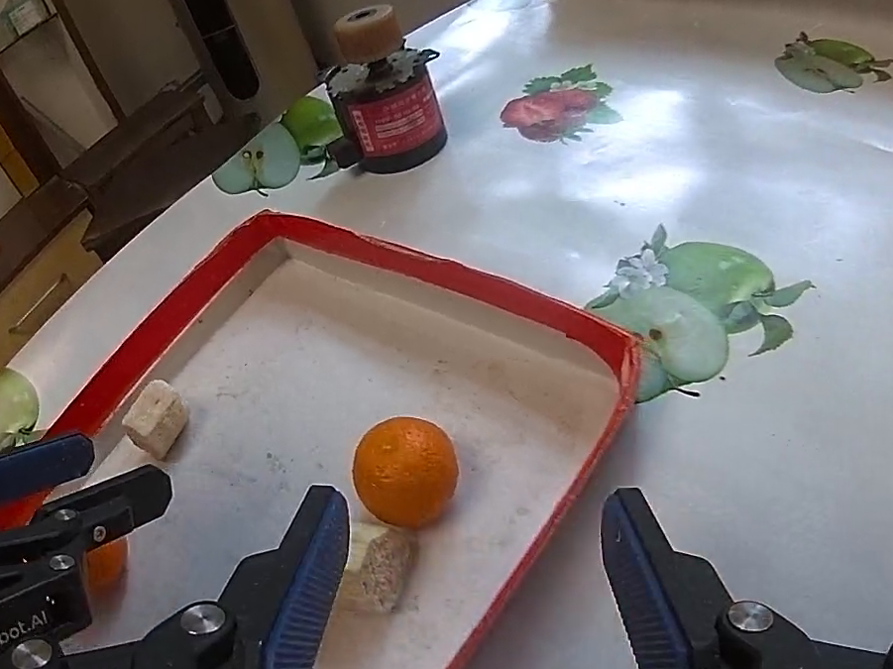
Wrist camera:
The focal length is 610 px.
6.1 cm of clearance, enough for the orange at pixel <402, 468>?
yes
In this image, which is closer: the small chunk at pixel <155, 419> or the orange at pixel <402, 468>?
orange
